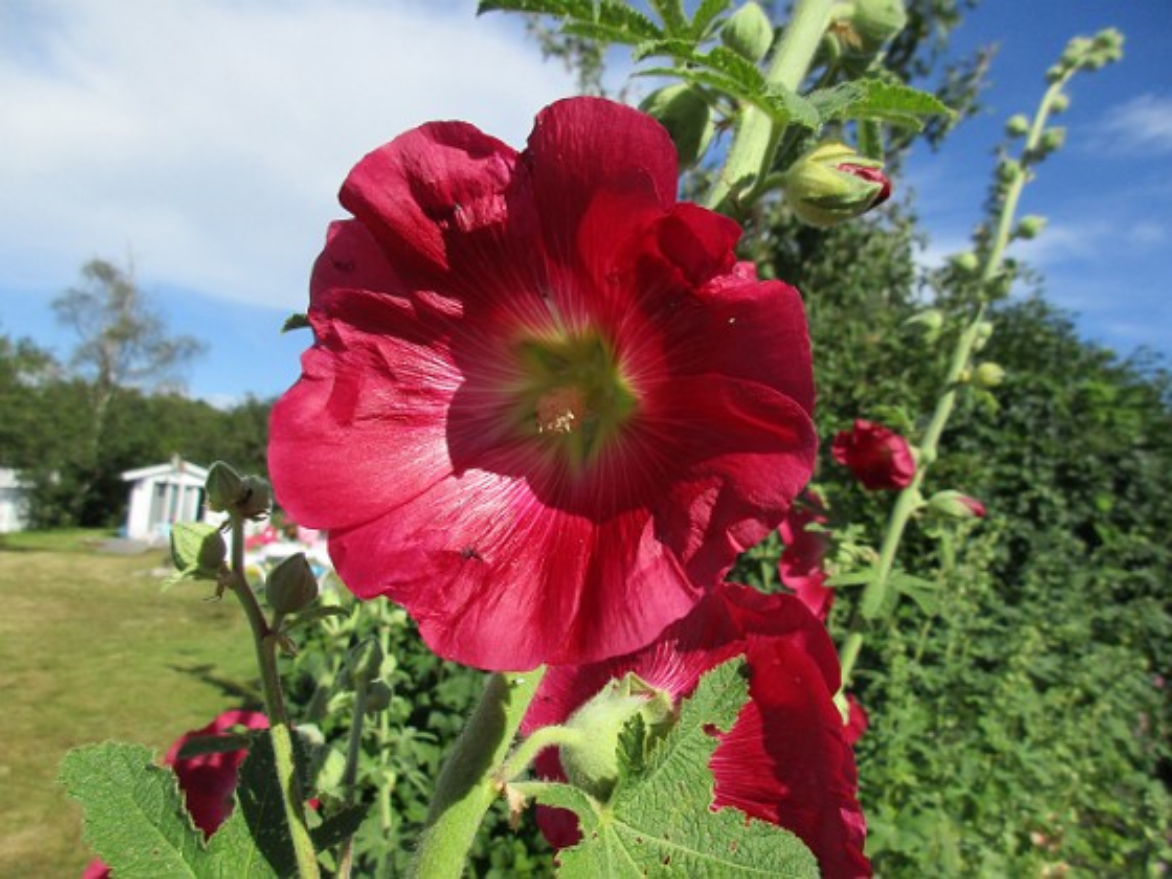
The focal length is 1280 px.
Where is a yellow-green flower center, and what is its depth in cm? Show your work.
Pixel: (572, 394)
Edge pixels: (547, 337), (595, 455)
Span in pixels = sqrt((595 - 547)**2 + (455 - 337)**2) = 127 px
Actual span ~ 2.8 cm
Distance = focal length * actual span / span in pixels = 1280 * 2.8 / 127 = 28.2 cm
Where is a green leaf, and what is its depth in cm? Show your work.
Pixel: (877, 103)
Edge pixels: (808, 99), (951, 111)
Span in pixels = sqrt((951 - 808)**2 + (111 - 99)**2) = 144 px
Actual span ~ 2.9 cm
Distance = focal length * actual span / span in pixels = 1280 * 2.9 / 144 = 25.8 cm
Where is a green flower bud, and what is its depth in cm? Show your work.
Pixel: (834, 185)
Edge pixels: (785, 191), (888, 181)
Span in pixels = sqrt((888 - 785)**2 + (191 - 181)**2) = 103 px
Actual span ~ 2.2 cm
Distance = focal length * actual span / span in pixels = 1280 * 2.2 / 103 = 27.3 cm
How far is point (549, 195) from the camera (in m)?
0.236
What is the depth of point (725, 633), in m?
0.267
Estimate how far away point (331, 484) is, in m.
0.241
